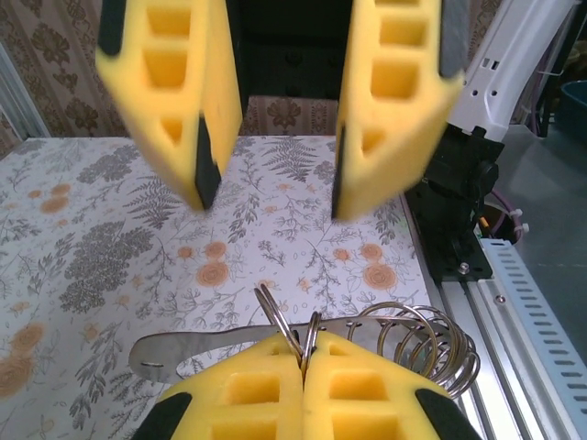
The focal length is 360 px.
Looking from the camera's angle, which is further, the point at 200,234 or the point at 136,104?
the point at 200,234

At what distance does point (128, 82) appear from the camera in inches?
3.08

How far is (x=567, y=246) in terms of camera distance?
0.459 metres

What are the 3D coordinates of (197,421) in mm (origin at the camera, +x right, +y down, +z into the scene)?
(-16, 32, 57)

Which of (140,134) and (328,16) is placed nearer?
(140,134)

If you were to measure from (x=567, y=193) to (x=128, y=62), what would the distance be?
647 millimetres

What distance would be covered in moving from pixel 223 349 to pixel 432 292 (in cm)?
24.2

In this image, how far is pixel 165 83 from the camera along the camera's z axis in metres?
0.086

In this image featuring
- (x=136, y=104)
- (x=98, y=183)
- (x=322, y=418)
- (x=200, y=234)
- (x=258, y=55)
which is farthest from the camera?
(x=98, y=183)

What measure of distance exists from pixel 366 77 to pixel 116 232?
1.644 feet

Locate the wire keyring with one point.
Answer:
(276,316)

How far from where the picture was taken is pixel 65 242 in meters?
0.486

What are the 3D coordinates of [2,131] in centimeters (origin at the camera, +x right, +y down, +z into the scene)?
(-58.3, -17.6, 70.1)

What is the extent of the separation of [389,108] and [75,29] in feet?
2.511

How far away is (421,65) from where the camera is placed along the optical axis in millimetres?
78

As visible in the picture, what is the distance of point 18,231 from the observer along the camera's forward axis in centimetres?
50.5

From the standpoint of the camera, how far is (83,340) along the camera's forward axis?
0.374 metres

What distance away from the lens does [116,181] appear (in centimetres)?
59.4
